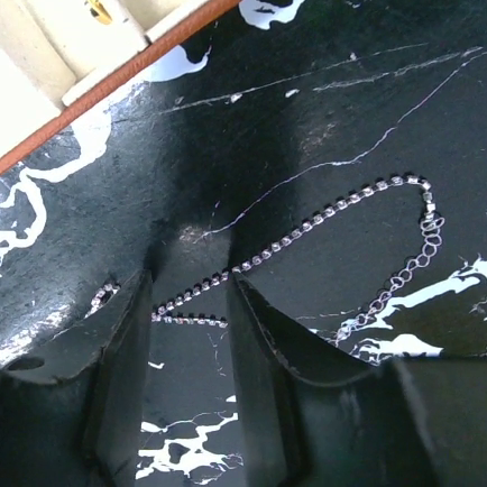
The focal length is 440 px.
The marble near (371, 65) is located 8.5 centimetres from the end effector's fingertips.
